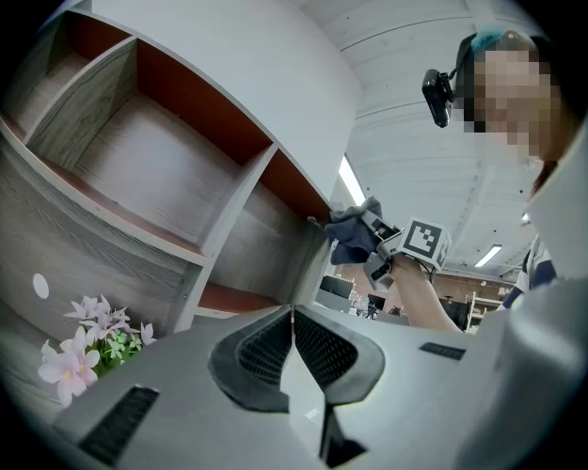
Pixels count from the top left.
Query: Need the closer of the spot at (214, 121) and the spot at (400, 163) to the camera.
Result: The spot at (214, 121).
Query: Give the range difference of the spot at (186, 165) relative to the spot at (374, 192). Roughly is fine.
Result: -206 cm.
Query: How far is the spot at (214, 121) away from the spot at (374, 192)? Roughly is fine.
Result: 268 cm.
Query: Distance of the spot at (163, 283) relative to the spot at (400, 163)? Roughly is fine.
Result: 244 cm.
